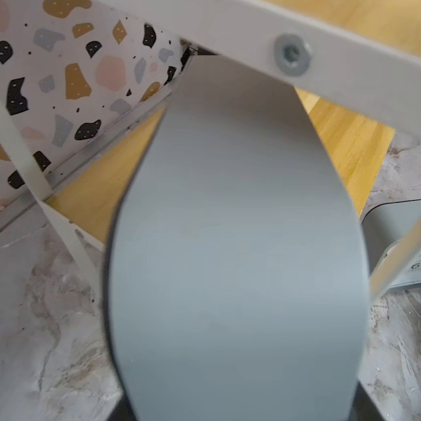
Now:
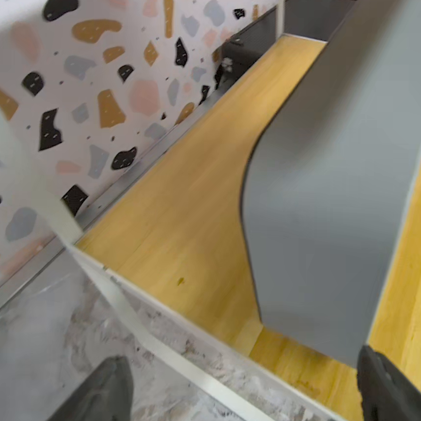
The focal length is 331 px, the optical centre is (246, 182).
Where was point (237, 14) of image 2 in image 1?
hidden
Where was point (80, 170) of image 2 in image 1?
[44, 137]
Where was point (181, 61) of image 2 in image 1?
[149, 41]
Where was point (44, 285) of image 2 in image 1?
[5, 241]
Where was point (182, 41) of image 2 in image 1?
[151, 23]
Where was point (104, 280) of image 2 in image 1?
[68, 235]
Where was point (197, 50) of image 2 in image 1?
[166, 32]
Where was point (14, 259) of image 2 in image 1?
out of view
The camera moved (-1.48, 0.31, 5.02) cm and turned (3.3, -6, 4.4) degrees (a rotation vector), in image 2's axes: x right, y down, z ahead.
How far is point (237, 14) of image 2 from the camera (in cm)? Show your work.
Same point in image 1: hidden, so can't triangulate
Depth by eye ~ 58.6 cm
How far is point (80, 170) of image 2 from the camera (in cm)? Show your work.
Same point in image 1: (44, 137)
Lens distortion: small
With the camera's turn undone = (44, 137) rotated by (-3.3, 6, -4.4) degrees = (88, 172)
Disparity in x = 88 - 80 = 8 px, too small to triangulate
Depth by eye ~ 41.7 cm
